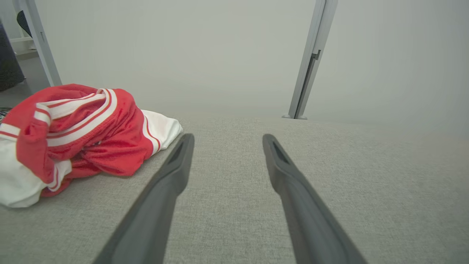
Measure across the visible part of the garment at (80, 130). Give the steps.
True span ≈ 14.0 cm
Edge pixels: (66, 84), (94, 175)
Apparent span = √((94 - 66)² + (175 - 84)²) = 95 px
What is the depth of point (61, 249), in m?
0.172
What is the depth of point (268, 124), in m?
0.417
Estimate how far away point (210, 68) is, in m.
0.684
